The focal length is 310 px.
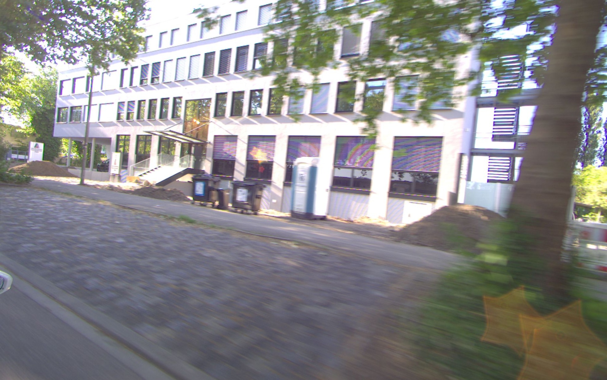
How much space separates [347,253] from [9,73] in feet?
110

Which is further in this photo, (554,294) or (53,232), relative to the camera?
(53,232)

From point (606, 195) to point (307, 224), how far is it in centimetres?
3305

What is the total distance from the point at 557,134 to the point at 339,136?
16432mm

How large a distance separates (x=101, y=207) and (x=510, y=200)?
11.6 m

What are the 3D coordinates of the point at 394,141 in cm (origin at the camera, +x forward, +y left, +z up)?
(1753, -505, 307)

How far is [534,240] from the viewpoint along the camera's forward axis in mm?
3101

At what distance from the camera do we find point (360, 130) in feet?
26.9

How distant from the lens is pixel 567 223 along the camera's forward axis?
3.08 metres

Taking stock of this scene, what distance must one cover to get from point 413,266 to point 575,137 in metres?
3.62

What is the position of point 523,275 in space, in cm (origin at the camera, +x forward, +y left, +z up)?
(313, -219, -74)

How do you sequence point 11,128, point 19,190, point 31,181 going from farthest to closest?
point 11,128, point 31,181, point 19,190

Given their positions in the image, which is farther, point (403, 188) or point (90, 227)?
point (403, 188)

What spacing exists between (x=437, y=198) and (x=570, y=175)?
13.8 meters

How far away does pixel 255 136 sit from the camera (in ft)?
74.6

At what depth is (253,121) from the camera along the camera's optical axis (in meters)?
22.8

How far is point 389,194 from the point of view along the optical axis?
17.5 meters

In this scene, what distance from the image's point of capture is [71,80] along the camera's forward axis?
37849 mm

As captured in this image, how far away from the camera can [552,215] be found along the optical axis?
3.07 metres

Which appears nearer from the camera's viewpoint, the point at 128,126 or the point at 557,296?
the point at 557,296

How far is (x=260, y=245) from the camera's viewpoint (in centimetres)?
701

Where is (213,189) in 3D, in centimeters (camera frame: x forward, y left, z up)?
(1384, 403, 39)

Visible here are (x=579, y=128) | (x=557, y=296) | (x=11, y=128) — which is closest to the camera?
(x=579, y=128)
